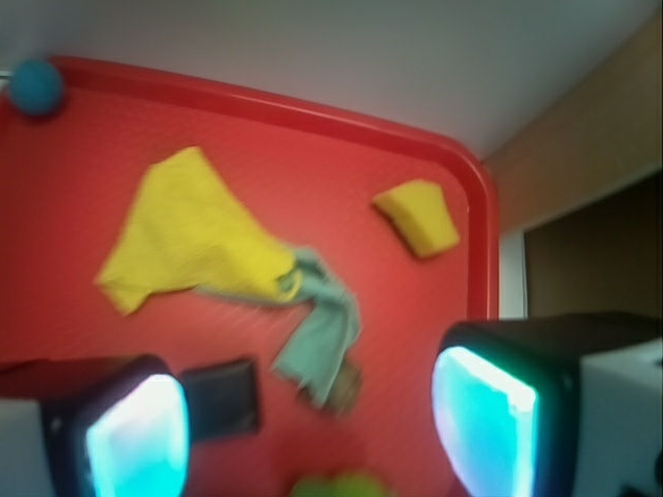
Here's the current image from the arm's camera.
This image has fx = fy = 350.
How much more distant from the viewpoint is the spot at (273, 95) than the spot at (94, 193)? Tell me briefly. Roughly 3.9 centimeters.
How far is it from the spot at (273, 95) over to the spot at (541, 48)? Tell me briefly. Approximately 18.8 centimeters.
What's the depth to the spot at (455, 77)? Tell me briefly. Its depth is about 24.4 centimeters.
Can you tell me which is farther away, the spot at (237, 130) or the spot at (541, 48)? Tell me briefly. That would be the spot at (237, 130).
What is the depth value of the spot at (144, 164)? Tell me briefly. Approximately 24.1 centimeters.
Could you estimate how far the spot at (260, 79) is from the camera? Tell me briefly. It's roughly 25.8 centimeters from the lens.
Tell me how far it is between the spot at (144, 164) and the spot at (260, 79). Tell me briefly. Approximately 10.8 centimeters.
